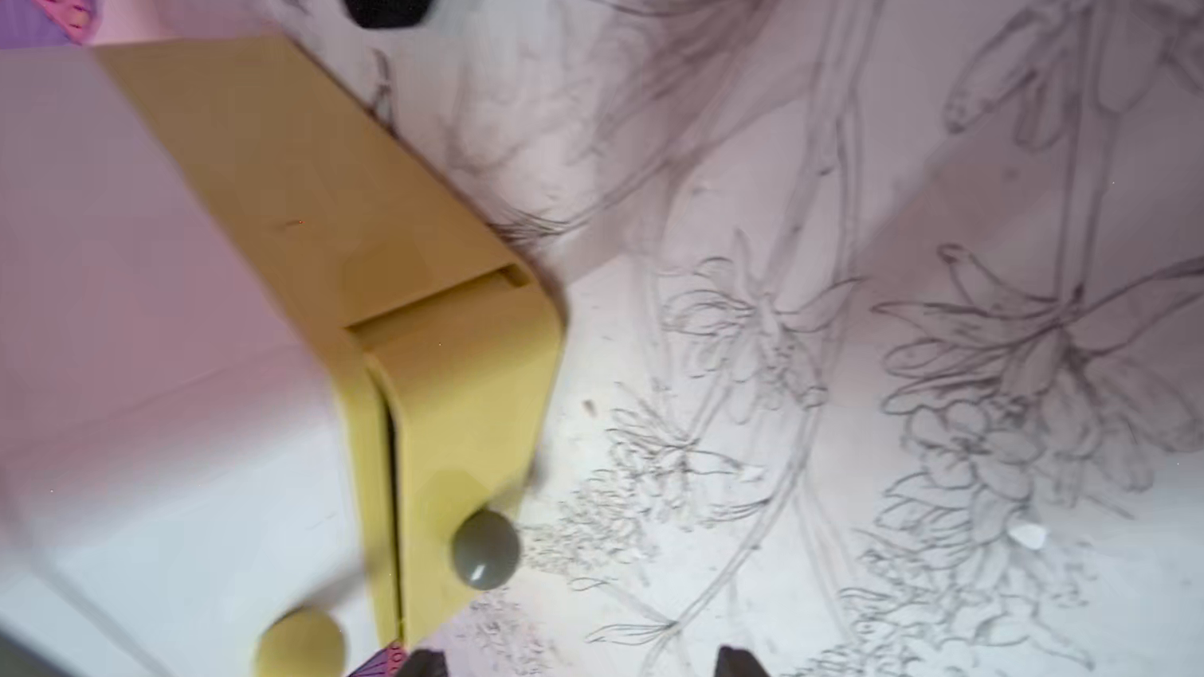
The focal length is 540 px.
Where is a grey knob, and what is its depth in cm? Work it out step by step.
Position in the image: (486, 548)
Edge pixels: (459, 527), (513, 574)
Apparent size = √((513 − 459)² + (574 − 527)²) = 72 px
True size ≈ 2.8 cm
Distance = focal length × true size ÷ apparent size = 540 × 2.8 ÷ 72 = 21.0 cm
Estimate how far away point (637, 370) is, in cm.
16.6
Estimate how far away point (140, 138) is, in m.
0.175
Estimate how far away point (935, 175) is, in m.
0.092
